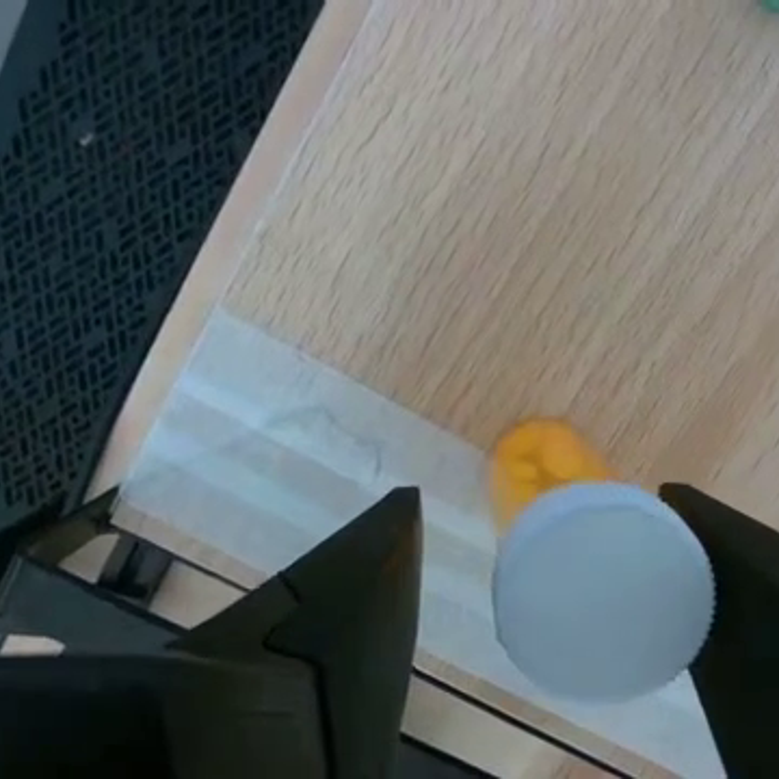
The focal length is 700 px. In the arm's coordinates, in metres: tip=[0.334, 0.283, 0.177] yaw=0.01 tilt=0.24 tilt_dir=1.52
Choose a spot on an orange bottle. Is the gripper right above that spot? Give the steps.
Orange bottle: at (581, 568)
Spot straight below the gripper: (539, 518)
Offset right in the picture ~ 0.001 m
Offset up in the picture ~ 0.004 m
Picture right, in the arm's axes = (cos(yaw), sin(yaw)) = (cos(0.01), sin(0.01)) = (1.000, 0.010)
Picture up, in the arm's axes = (-sin(yaw), cos(yaw)) = (-0.010, 1.000)
Move = offset right * picture right + offset up * picture up = 0.001 * (1.000, 0.010) + 0.004 * (-0.010, 1.000) = (0.001, 0.004) m
Goal = tip + move = (0.334, 0.283) + (0.001, 0.004) = (0.335, 0.287) m
Length of the move = sqrt(0.001**2 + 0.004**2) = 0.004 m
Lined up (within 0.02 m)? 0.004 < 0.02, so yes
